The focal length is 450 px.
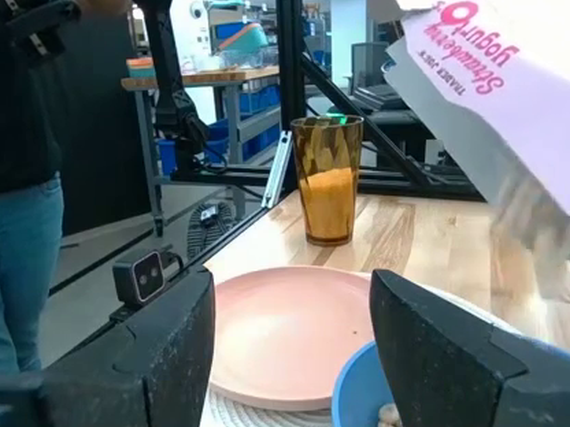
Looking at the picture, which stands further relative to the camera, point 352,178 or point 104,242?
point 104,242

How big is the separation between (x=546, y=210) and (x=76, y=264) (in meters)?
3.03

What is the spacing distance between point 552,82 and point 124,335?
207mm

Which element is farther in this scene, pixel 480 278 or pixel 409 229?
pixel 409 229

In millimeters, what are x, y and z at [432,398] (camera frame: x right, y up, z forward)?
(25, -32, 78)

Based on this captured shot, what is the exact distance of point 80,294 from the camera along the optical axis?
2.43 meters

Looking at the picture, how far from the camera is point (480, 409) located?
6.5cm

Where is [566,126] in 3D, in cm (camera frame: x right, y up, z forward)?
(11.5, 3.6, 19.1)

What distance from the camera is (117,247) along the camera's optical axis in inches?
121.52

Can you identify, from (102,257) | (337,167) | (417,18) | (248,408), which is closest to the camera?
(417,18)

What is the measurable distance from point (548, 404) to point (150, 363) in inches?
1.96

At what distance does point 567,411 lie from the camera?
50 mm

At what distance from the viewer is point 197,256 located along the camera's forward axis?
1.943 feet

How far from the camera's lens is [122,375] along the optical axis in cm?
5.7

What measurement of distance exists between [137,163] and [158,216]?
0.45 meters

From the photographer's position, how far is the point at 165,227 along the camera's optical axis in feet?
11.17

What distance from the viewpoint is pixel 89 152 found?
3.16m

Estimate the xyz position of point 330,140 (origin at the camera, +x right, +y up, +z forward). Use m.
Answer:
(0.057, 0.092, 0.568)

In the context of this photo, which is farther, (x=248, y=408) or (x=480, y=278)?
(x=480, y=278)

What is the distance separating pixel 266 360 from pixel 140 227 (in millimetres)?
3238

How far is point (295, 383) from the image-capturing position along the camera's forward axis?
1.150 feet

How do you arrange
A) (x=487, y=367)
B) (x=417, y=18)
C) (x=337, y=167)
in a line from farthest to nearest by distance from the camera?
(x=337, y=167) → (x=417, y=18) → (x=487, y=367)

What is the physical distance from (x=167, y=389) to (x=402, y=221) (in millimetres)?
657
